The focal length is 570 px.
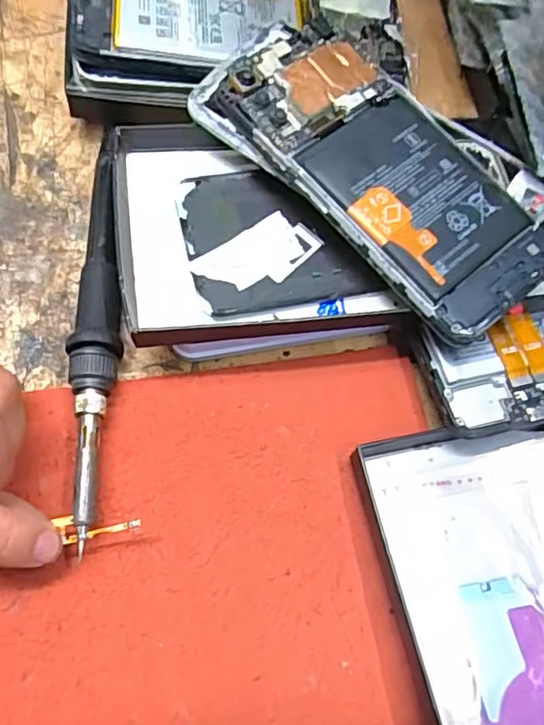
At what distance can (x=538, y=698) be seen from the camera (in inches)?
7.90

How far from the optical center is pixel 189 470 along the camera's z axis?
0.234 metres

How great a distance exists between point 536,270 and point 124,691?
227 millimetres

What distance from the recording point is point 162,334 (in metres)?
0.220

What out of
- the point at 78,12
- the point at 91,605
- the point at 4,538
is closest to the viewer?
the point at 4,538

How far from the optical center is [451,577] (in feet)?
0.726

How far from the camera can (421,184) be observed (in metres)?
0.242

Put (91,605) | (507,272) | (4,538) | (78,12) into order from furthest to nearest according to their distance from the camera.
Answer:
(78,12) > (507,272) > (91,605) > (4,538)

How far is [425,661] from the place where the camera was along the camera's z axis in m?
0.208

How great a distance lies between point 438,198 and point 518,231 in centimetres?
3.6

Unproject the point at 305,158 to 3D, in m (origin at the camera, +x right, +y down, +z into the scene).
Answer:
(0.014, -0.085, 0.242)

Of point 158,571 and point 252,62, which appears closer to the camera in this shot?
point 158,571

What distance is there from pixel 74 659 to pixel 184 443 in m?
0.089

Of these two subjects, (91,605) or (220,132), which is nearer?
(91,605)

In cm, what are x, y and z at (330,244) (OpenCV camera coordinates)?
(2.6, -5.2, 25.4)

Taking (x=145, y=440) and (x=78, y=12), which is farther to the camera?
(x=78, y=12)

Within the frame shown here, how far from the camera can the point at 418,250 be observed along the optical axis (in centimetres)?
23.2

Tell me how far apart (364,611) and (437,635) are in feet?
0.093

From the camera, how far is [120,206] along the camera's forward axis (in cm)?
25.2

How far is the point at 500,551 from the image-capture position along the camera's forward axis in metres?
0.225

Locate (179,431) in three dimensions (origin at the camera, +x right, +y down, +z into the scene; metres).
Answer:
(-0.039, 0.029, 0.239)

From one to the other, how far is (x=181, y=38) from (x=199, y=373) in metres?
0.158

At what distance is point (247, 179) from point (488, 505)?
17.5 centimetres
